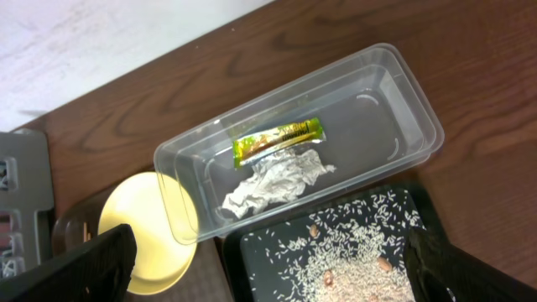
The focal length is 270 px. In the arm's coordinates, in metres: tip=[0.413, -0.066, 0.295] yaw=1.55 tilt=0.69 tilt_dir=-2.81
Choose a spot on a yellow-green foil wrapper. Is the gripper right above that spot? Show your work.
Yellow-green foil wrapper: at (260, 143)
Going straight down, the gripper lands at: (326, 219)
Offset right in the image ≈ -0.088 m
Offset up in the image ≈ 0.106 m
Image right, in the arm's axes = (cos(yaw), sin(yaw)) = (cos(1.55), sin(1.55)) = (0.021, 1.000)
Image up, in the arm's axes = (-sin(yaw), cos(yaw)) = (-1.000, 0.021)
Move = offset right × image right + offset up × image up = -0.088 × (0.021, 1.000) + 0.106 × (-1.000, 0.021) = (-0.108, -0.086) m
Target = tip + move = (0.413, -0.066) + (-0.108, -0.086) = (0.305, -0.152) m
Distance to move = √((-0.108)² + (-0.086)²) = 0.138 m
Lined up (within 0.02 m)? 0.138 ≥ 0.02, so no
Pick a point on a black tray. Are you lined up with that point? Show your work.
Black tray: at (418, 202)
Going straight down, the gripper lands at: (326, 219)
Offset right in the image ≈ 0.117 m
Offset up in the image ≈ 0.021 m
Image right, in the arm's axes = (cos(yaw), sin(yaw)) = (cos(1.55), sin(1.55)) = (0.021, 1.000)
Image up, in the arm's axes = (-sin(yaw), cos(yaw)) = (-1.000, 0.021)
Move = offset right × image right + offset up × image up = 0.117 × (0.021, 1.000) + 0.021 × (-1.000, 0.021) = (-0.019, 0.117) m
Target = tip + move = (0.413, -0.066) + (-0.019, 0.117) = (0.394, 0.051) m
Distance to move = √((-0.019)² + 0.117²) = 0.119 m
Lined up (within 0.02 m)? 0.119 ≥ 0.02, so no
